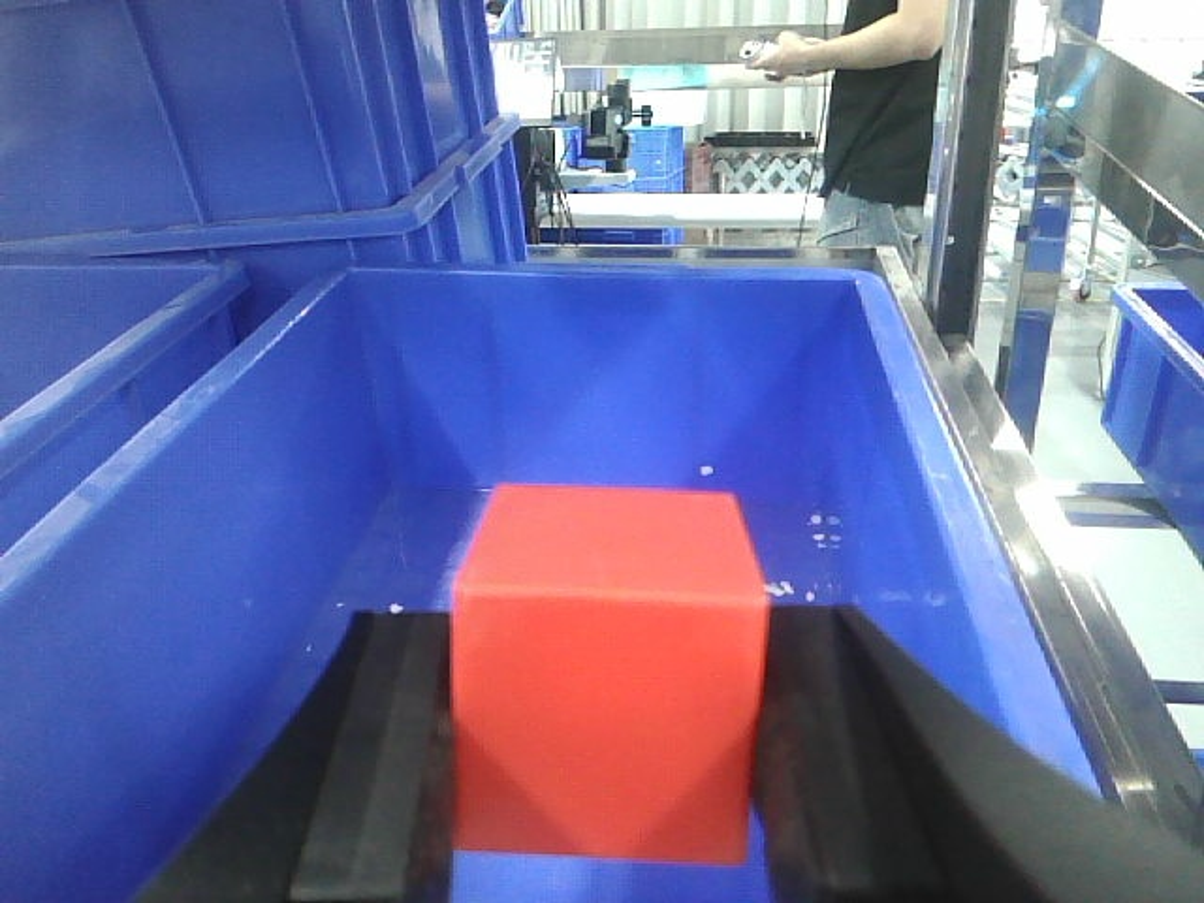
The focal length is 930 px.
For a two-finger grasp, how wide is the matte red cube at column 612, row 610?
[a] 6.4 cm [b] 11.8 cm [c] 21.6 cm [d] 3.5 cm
[d] 3.5 cm

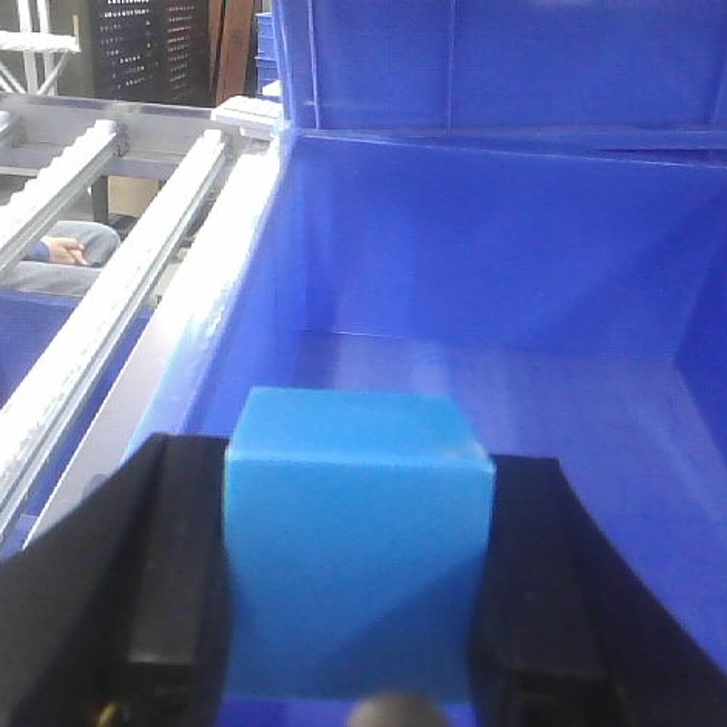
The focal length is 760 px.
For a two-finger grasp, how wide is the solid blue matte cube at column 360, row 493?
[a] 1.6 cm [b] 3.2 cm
[b] 3.2 cm

